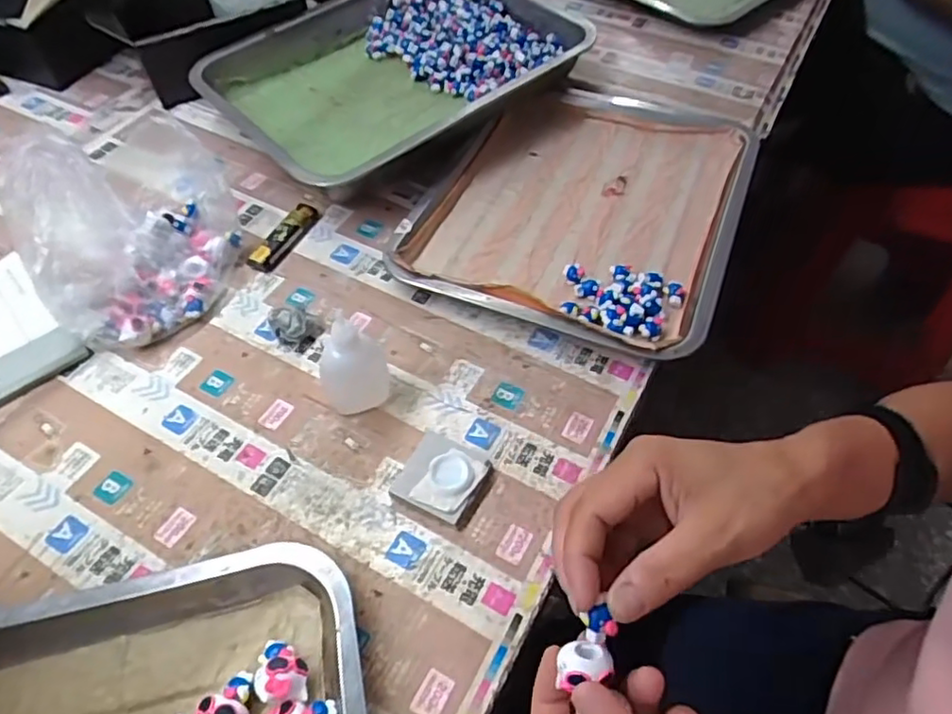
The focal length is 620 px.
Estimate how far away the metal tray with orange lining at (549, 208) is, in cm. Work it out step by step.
Opposite edges: (395, 229), (711, 322)
Real size: about 29.3 cm
Size in the image = sqrt((711 - 395)^2 + (322 - 229)^2) = 329 px
Distance = focal length * real size / size in the image = 620 * 29.3 / 329 = 55.2 cm
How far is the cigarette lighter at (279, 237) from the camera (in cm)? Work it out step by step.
Opposite edges: (313, 207), (254, 269)
Real size: about 7.5 cm
Size in the image = sqrt((313 - 254)^2 + (269 - 207)^2) = 86 px
Distance = focal length * real size / size in the image = 620 * 7.5 / 86 = 54.1 cm
